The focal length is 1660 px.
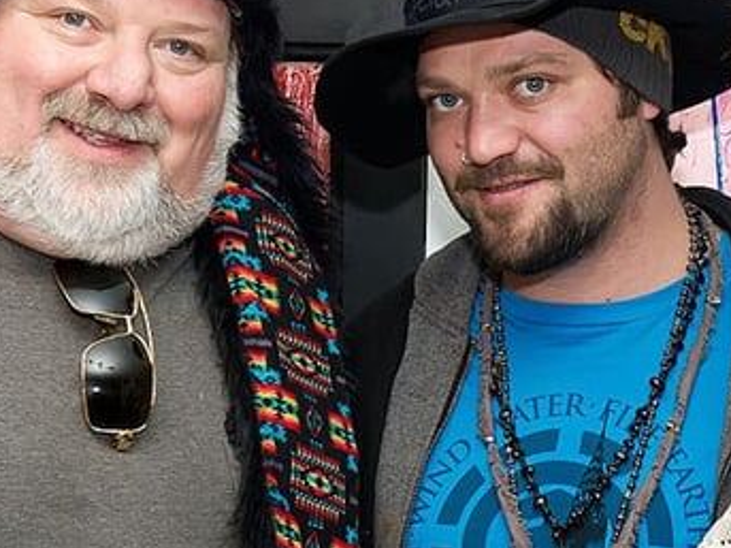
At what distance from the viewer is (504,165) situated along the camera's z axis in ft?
7.02

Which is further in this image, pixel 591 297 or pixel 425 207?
pixel 425 207

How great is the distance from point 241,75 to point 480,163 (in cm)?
33

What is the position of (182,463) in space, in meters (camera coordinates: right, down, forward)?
(-0.22, 0.22, 1.97)

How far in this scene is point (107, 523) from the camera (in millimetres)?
1900

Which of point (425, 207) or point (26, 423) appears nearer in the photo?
point (26, 423)

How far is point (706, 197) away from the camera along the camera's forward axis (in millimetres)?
2258

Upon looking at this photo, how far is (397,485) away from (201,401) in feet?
0.93

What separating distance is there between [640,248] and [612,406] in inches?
9.0

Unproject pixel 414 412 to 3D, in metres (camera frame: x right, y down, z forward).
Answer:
(0.06, 0.18, 2.18)

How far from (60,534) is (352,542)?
397mm

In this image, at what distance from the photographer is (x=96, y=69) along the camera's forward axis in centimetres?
190

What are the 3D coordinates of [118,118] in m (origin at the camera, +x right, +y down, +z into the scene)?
(-0.28, -0.18, 1.92)

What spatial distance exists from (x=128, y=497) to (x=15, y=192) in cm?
37

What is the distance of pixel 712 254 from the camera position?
2175mm

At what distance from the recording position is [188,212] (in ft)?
6.67

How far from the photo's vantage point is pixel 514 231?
2123 mm

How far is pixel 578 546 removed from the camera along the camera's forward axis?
6.66ft

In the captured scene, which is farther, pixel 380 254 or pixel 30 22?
pixel 380 254

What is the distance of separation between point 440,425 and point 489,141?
37 cm

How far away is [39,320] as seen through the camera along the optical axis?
1972mm
